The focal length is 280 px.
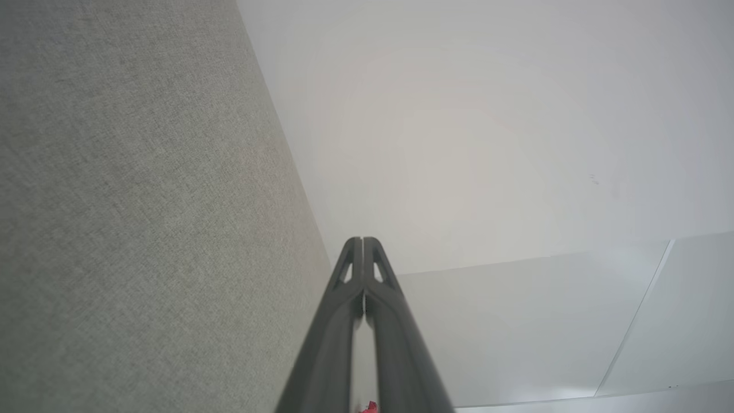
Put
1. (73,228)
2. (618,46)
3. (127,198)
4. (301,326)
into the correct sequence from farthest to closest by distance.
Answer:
(618,46)
(301,326)
(127,198)
(73,228)

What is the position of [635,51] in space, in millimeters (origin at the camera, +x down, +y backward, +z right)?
(-273, -493, 503)

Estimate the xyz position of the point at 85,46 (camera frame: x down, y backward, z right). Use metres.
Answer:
(-0.088, -0.152, -0.160)

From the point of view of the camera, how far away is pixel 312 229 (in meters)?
0.460

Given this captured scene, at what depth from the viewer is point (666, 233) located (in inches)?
27.36

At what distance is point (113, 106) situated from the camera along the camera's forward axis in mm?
164

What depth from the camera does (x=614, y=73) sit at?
0.515 m

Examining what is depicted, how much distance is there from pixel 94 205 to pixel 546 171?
740 mm

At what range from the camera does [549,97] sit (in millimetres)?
548

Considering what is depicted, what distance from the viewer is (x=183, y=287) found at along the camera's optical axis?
0.625 feet

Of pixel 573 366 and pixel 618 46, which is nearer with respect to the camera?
pixel 618 46

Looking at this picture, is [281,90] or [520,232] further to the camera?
[520,232]

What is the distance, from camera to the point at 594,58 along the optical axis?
507mm

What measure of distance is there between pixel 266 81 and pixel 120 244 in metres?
0.487

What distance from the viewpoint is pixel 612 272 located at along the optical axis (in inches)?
30.78

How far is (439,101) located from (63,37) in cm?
53.9

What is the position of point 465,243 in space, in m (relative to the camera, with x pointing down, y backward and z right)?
(0.119, -0.748, 0.266)

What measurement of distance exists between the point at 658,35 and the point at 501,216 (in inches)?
17.86

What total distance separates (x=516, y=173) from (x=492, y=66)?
0.244m

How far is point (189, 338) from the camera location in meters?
0.188

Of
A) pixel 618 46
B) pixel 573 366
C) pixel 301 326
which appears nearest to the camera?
pixel 301 326

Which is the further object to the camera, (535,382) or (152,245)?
(535,382)

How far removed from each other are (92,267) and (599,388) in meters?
1.683
